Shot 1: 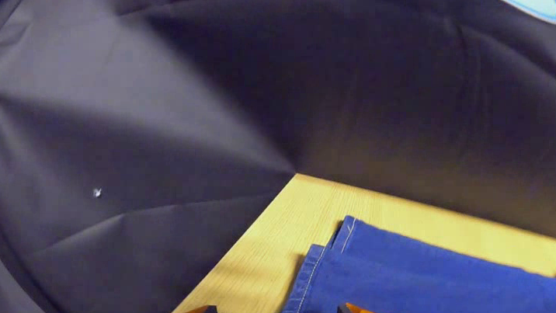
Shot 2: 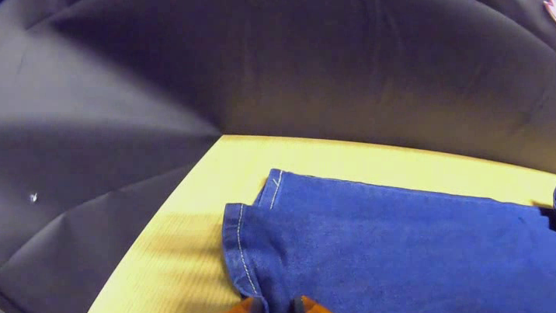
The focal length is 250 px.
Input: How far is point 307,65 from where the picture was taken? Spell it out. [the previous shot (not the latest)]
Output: Twenty-seven centimetres.
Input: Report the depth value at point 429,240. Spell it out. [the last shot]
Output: Seventeen centimetres.
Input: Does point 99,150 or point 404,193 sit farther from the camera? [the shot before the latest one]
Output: Point 404,193.
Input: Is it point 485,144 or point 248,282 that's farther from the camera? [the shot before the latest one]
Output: Point 485,144.
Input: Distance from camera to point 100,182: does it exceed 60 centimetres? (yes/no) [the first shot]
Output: No.
